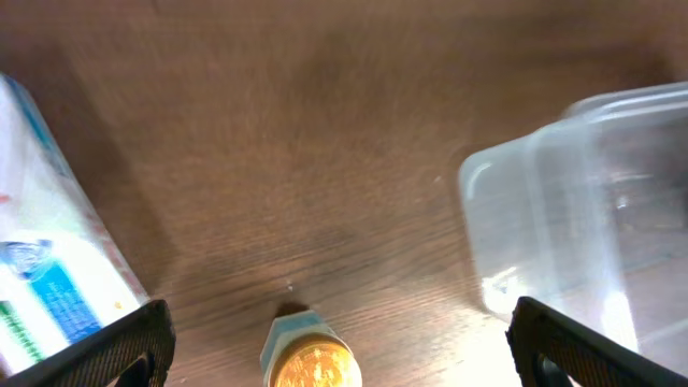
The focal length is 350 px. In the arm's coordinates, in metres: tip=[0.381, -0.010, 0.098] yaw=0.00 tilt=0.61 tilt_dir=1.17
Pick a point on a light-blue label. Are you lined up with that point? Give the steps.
Light-blue label: at (27, 257)
Spot straight below the gripper: (292, 271)
Gap right in the image ≈ -0.112 m
Gap up in the image ≈ 0.012 m
Image right, in the arm's axes = (cos(yaw), sin(yaw)) = (cos(0.00), sin(0.00)) = (1.000, 0.000)
Image up, in the arm's axes = (-sin(yaw), cos(yaw)) = (0.000, 1.000)
Move = gap right × image right + gap up × image up = -0.112 × (1.000, 0.000) + 0.012 × (0.000, 1.000) = (-0.112, 0.012) m
Goal = tip + move = (0.381, -0.010) + (-0.112, 0.012) = (0.269, 0.002) m
Distance to move = √((-0.112)² + 0.012²) = 0.113 m
Lined up (within 0.02 m)? 0.113 ≥ 0.02, so no
